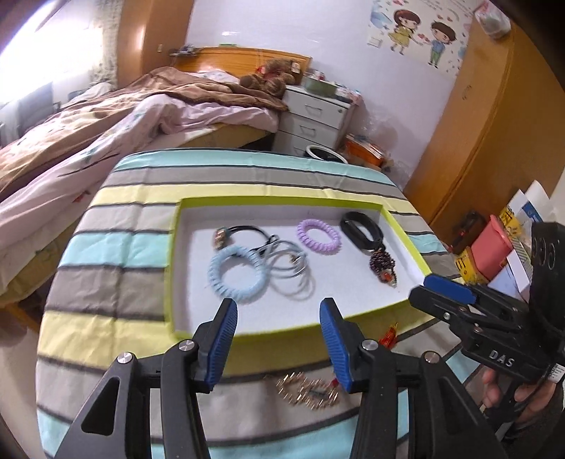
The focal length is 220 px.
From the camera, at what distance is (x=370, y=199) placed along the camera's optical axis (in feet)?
1.21

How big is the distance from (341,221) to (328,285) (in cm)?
10.1

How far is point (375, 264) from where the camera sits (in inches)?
9.38

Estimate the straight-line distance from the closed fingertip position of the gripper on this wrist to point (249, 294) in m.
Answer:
0.06

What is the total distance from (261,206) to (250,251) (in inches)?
2.64

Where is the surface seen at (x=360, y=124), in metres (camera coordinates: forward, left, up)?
(1.352, -0.600, 0.916)

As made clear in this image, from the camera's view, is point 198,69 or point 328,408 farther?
point 198,69

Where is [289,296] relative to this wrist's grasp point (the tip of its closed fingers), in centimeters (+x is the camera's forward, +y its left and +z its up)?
(6.8, -0.9, -1.1)

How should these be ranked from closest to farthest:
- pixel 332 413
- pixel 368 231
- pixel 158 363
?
pixel 158 363
pixel 332 413
pixel 368 231

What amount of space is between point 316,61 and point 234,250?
1.77 meters

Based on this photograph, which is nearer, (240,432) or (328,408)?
(240,432)

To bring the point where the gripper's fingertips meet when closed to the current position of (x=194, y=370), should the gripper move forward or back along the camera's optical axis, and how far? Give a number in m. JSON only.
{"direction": "back", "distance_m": 0.064}

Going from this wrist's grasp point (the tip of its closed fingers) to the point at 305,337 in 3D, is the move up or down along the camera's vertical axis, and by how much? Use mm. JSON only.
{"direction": "down", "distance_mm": 43}

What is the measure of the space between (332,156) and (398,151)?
66.3 cm

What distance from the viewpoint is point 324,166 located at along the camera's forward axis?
16.26 inches

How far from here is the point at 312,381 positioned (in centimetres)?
15.0

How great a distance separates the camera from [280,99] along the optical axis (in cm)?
111.1

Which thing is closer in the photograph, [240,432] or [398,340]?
[240,432]

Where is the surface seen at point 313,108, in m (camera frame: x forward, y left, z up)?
(1.068, -0.195, 0.807)

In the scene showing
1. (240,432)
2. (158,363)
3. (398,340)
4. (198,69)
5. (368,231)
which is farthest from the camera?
(198,69)

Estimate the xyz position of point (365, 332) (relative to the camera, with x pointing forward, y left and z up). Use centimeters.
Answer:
(19.0, -8.3, -8.3)

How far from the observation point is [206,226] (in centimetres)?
23.6

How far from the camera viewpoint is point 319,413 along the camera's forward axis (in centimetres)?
13.2

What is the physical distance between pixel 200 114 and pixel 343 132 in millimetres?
931

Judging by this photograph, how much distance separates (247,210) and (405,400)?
0.27 meters

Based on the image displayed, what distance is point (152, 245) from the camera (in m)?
0.20

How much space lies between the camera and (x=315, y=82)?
97.6 centimetres
